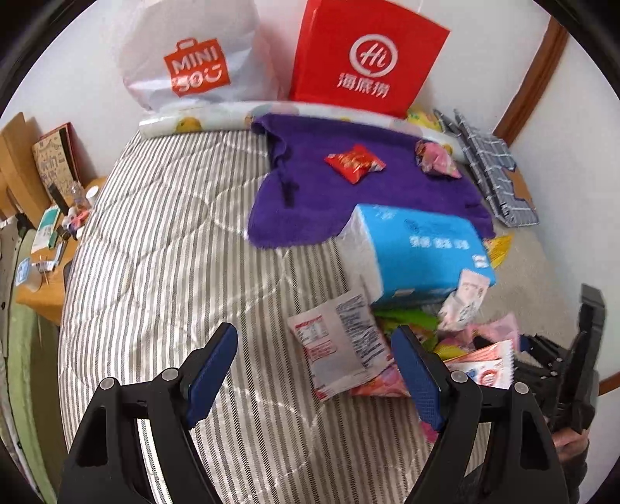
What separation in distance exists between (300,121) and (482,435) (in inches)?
18.94

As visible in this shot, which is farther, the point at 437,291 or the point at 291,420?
the point at 437,291

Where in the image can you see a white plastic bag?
(189, 62)

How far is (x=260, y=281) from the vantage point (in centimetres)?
20.9

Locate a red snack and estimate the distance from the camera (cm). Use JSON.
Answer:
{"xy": [354, 163], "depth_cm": 29.3}

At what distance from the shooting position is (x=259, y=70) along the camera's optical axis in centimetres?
26.7

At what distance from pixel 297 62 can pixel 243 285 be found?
41.3 cm

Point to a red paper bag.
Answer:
[369,58]

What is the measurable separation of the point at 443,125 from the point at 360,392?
0.611 meters

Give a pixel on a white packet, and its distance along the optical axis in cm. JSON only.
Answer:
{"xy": [341, 345], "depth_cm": 16.9}

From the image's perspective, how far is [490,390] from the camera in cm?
6.0

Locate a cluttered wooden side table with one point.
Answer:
[45,298]

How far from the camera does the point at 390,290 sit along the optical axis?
0.167 metres

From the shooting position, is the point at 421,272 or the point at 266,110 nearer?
the point at 421,272

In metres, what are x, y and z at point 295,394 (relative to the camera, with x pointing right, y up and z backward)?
(-0.015, -0.101, -0.166)

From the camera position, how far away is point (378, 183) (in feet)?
1.022

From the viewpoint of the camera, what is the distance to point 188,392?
0.204 ft

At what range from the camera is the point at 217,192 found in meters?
0.253

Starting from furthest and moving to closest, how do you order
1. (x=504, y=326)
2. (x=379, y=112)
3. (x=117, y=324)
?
(x=379, y=112)
(x=504, y=326)
(x=117, y=324)

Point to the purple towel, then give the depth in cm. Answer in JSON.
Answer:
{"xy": [310, 201], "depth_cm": 26.6}

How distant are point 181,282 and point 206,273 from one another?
0.026 metres

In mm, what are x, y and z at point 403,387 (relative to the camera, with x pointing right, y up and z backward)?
(63, -88, -145)

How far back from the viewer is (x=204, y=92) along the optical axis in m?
0.262
